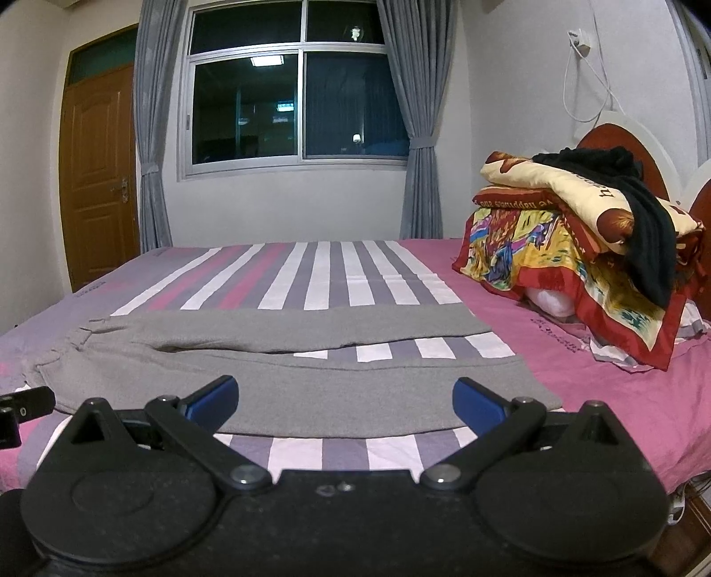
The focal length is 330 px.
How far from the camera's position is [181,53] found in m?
1.492

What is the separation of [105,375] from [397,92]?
2.081m

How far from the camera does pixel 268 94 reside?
177.0 centimetres

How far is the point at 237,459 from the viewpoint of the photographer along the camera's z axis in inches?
2.33

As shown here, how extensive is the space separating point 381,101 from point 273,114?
0.703 m

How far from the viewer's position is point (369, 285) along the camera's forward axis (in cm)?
82.1

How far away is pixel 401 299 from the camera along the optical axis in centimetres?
72.6

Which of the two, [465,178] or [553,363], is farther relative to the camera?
[465,178]

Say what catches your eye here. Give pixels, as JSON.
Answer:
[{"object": "black garment", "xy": [645, 222]}]

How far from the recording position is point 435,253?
1186mm

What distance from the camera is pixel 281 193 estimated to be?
6.383 feet

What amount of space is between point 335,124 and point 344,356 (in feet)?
6.104

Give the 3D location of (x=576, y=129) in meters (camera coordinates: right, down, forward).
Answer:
(0.910, -0.700, 0.968)

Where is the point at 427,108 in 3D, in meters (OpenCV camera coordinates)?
(0.474, -1.220, 1.789)

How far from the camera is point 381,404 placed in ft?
1.234

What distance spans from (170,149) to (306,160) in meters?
0.915

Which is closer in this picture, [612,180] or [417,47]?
[612,180]

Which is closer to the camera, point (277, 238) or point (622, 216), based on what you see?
point (622, 216)
